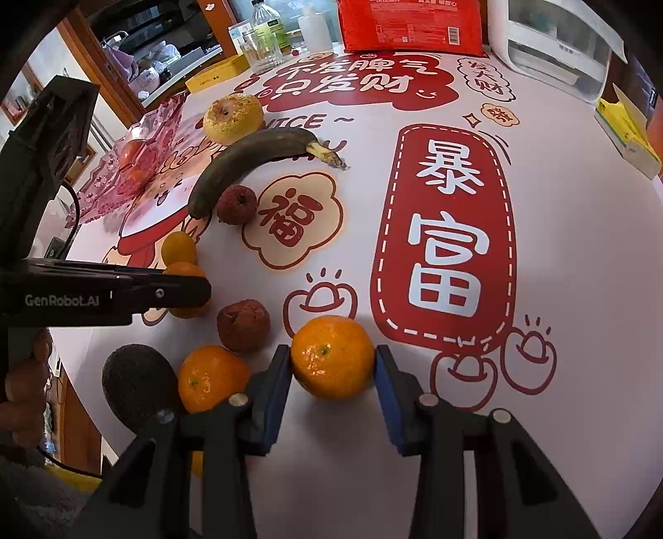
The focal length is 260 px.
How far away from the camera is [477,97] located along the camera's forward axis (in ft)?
0.71

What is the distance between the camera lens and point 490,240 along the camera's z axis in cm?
14.3

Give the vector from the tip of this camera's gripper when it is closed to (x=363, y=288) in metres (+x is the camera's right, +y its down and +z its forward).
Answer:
(0.017, -0.035, 0.020)

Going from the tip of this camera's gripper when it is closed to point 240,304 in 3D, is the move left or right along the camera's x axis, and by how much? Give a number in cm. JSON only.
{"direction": "left", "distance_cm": 5.3}

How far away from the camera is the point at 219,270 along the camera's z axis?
0.18m

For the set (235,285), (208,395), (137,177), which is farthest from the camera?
(137,177)

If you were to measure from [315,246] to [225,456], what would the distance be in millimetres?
139

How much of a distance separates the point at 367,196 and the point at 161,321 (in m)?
0.19

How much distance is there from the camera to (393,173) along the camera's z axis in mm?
182

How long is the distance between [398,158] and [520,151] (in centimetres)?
13.0

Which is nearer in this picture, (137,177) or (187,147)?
(137,177)

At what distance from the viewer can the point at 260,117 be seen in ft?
0.77

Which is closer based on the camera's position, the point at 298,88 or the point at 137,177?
the point at 137,177

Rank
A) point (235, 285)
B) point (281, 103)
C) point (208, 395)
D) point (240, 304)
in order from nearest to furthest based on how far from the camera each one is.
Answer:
point (208, 395), point (240, 304), point (235, 285), point (281, 103)

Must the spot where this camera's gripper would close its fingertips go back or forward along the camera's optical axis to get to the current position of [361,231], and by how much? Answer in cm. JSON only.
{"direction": "forward", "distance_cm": 3.7}

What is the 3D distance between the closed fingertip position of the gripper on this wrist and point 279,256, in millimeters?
80

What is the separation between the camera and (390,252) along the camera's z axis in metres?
0.15

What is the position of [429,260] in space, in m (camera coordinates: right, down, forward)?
(0.059, -0.015, 0.147)

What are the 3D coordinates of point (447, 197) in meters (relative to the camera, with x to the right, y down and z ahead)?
(0.083, -0.064, 0.163)

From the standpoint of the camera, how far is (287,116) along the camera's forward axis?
0.26m

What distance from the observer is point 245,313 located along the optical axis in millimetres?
131

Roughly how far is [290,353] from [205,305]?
3.34 inches

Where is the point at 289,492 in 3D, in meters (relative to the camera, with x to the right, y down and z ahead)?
(-0.025, 0.119, 0.108)

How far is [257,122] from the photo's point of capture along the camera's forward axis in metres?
0.24

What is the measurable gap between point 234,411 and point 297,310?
0.09m

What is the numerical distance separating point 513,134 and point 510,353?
0.743 ft
